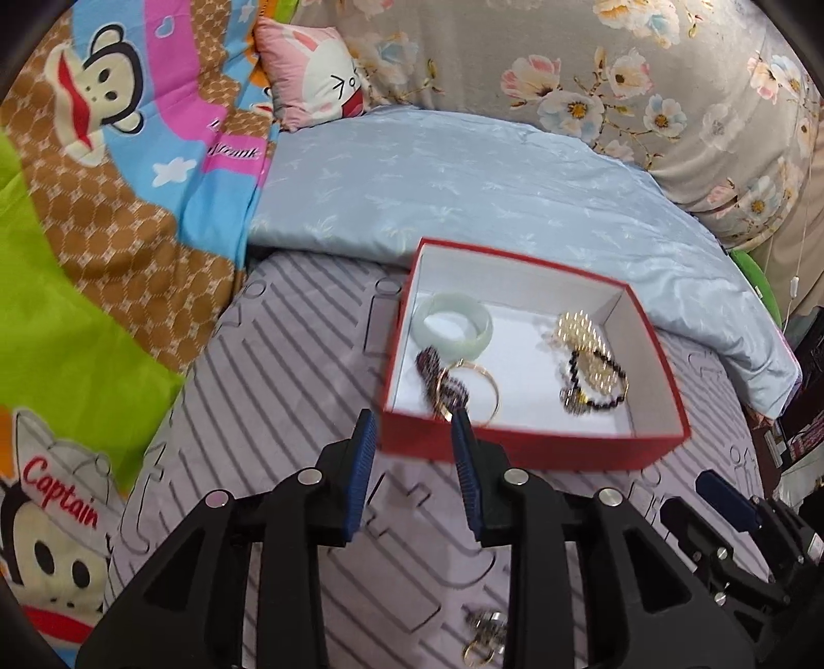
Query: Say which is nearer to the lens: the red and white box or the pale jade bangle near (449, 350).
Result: pale jade bangle
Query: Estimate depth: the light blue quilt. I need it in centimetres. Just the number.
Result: 40.5
